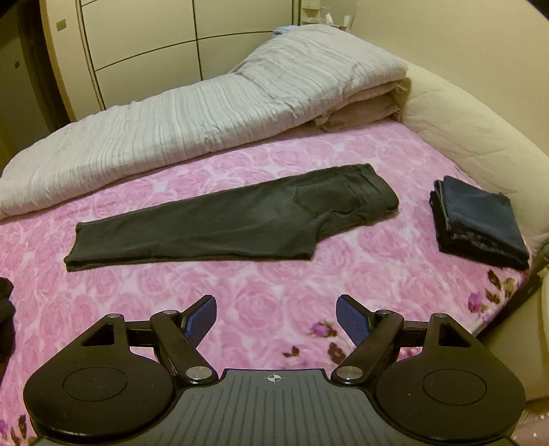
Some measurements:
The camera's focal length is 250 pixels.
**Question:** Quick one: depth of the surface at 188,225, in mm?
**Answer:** 648

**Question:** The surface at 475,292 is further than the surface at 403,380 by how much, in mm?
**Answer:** 418

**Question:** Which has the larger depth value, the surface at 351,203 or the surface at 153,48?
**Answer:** surface at 153,48

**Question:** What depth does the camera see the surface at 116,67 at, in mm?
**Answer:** 1249

